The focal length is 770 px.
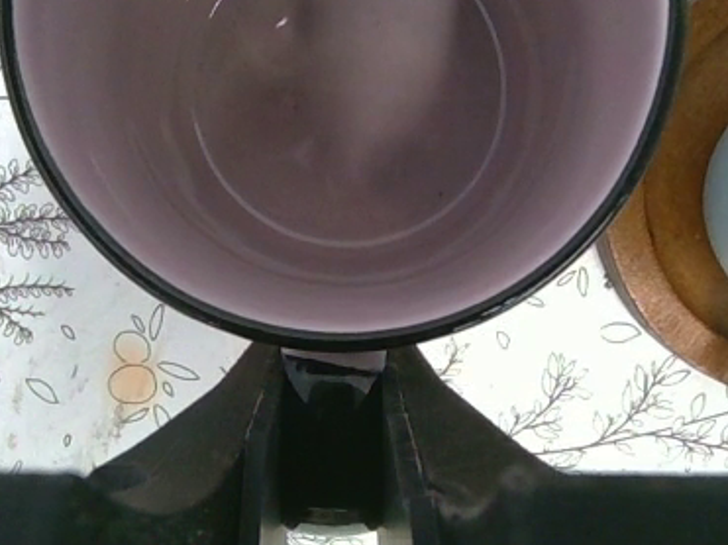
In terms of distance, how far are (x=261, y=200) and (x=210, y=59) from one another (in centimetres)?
3.0

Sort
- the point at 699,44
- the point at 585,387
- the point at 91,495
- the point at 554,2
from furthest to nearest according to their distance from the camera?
the point at 585,387 → the point at 699,44 → the point at 554,2 → the point at 91,495

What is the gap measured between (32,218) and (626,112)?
15.2 cm

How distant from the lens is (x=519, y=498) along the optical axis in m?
0.037

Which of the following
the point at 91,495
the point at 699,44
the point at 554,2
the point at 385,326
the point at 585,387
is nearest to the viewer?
the point at 91,495

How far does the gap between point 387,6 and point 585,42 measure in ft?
0.157

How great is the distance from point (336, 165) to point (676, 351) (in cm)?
9.9

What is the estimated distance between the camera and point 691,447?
20.5cm

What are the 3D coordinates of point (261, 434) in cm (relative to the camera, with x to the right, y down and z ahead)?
(-1.2, 1.8, 8.8)

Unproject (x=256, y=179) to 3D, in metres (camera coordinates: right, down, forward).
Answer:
(-0.022, -0.019, 0.155)

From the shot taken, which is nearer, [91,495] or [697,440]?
[91,495]

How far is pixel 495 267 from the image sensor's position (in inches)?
4.06

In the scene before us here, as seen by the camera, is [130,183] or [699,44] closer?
[130,183]

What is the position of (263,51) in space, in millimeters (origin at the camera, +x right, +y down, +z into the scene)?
(-20, -44, 151)

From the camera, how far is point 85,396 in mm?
201

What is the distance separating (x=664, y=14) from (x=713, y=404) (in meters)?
0.137

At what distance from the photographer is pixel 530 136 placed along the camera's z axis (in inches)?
5.36

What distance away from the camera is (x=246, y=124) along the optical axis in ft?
0.499

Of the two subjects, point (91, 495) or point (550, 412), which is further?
point (550, 412)

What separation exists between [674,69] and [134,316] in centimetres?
14.7

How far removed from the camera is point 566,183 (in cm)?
11.0

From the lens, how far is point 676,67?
0.095 m

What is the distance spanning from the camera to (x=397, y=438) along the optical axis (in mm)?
88
